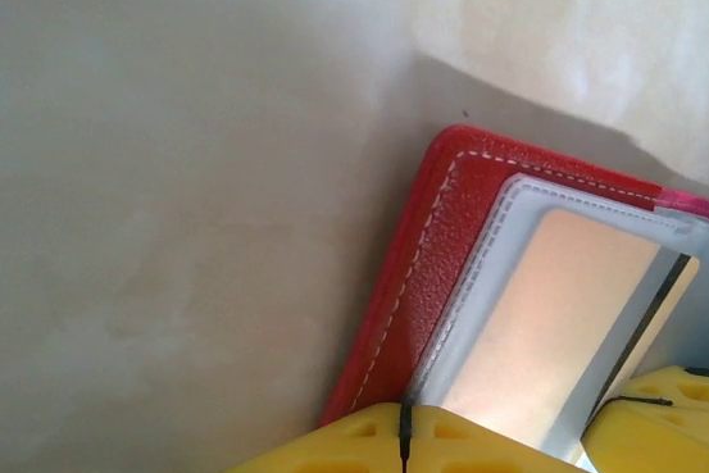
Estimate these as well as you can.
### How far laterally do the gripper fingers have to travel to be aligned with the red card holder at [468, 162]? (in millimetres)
Right 9 millimeters

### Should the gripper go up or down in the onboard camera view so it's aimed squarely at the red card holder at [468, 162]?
Up

